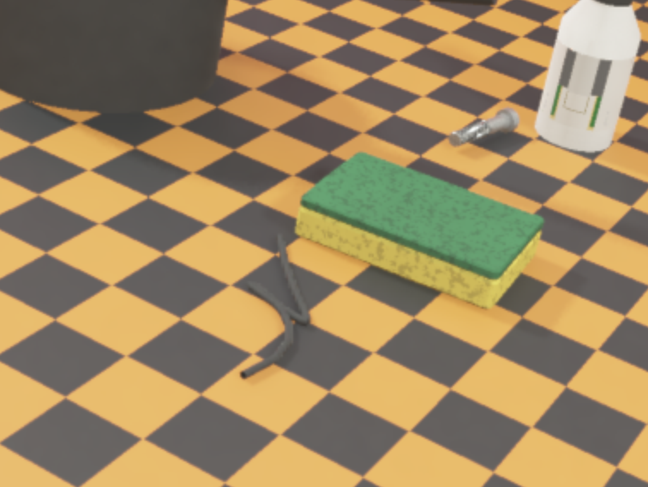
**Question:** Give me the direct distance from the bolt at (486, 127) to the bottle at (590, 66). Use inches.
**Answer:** It's about 3.0 inches.

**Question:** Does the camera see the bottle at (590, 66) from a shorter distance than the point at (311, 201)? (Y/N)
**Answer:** N.

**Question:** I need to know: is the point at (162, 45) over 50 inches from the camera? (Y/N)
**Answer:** N.

